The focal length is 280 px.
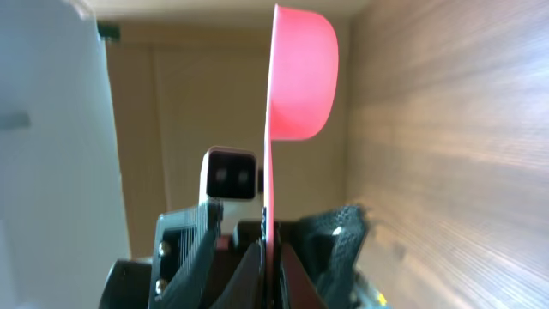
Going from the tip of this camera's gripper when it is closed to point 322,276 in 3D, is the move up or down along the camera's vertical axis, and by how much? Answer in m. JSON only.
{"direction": "down", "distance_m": 0.044}

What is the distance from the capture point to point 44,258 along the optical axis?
6.988 ft

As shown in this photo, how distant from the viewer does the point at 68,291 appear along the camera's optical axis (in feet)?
7.226

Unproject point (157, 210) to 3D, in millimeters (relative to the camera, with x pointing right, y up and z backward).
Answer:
(-371, -184, -901)

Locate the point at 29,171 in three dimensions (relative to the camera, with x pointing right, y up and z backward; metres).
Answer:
(-1.782, -0.125, -2.026)

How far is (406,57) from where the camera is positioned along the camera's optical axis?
61.6 centimetres

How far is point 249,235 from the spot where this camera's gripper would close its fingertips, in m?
0.115

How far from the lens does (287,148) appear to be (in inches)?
35.95

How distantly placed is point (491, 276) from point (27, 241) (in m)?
2.788

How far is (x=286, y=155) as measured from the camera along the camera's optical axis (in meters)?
0.916

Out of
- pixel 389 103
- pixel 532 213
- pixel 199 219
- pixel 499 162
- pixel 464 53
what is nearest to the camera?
pixel 199 219

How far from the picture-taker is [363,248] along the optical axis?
848mm

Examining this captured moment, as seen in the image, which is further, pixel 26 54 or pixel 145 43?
pixel 26 54

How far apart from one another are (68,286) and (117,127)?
2.100 m

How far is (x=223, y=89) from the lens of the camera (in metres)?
0.868

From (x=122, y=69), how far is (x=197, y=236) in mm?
867

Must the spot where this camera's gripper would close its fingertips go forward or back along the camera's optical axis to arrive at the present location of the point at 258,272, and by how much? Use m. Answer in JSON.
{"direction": "back", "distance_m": 0.025}

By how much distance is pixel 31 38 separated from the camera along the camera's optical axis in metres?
1.921

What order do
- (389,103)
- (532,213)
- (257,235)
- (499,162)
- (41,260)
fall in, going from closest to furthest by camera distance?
(257,235), (532,213), (499,162), (389,103), (41,260)

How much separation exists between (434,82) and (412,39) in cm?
12.5

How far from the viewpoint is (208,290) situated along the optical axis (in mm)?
183

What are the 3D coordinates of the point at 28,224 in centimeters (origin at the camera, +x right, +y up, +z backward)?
(-182.9, -52.9, -207.3)

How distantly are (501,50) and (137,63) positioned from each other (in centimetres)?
86.3

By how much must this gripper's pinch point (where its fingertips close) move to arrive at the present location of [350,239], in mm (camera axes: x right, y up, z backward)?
(44, -12, -59)

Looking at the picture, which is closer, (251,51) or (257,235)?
(257,235)

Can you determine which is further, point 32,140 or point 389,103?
point 32,140

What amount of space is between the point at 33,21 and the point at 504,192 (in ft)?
8.785
